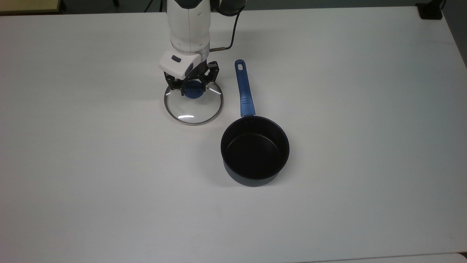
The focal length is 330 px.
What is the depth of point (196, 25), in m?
0.63
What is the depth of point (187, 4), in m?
0.60
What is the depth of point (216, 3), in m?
0.69
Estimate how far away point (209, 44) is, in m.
0.72
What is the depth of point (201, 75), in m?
0.84
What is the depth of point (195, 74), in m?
0.79
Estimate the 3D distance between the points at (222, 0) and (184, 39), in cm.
11.8
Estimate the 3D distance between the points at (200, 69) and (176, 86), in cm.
11.7
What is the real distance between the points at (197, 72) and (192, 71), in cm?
1.5
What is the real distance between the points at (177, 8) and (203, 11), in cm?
4.8
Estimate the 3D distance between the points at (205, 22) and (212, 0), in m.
0.08
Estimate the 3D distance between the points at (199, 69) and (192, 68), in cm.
5.2
